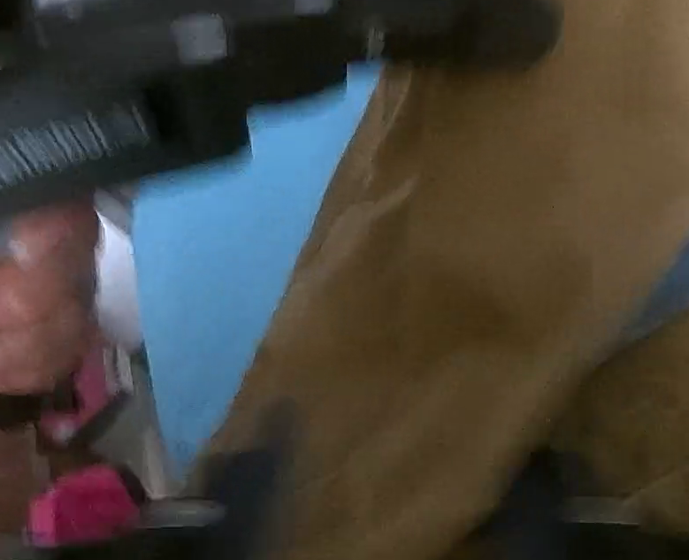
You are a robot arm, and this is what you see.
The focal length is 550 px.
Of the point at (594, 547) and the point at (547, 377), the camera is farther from the point at (547, 377).
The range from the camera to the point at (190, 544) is 7.5cm.
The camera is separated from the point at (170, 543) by 7.5cm.
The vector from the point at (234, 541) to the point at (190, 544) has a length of 0.7cm.
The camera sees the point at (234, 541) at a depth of 7.6cm.
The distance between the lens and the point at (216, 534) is 7.7cm.
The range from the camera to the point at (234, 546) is 7.5cm.
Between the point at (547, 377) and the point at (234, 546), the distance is 6.3cm.
